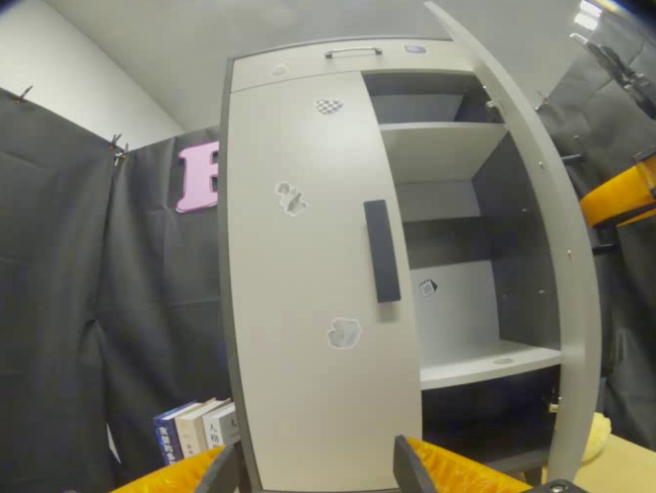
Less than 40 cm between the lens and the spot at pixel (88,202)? No
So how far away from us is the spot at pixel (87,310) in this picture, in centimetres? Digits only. 90.9
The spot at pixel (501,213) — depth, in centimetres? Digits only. 63.1
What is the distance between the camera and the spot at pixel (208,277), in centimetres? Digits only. 105.7
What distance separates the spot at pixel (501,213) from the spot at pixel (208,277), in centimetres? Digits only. 93.9
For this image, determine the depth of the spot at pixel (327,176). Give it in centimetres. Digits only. 48.9
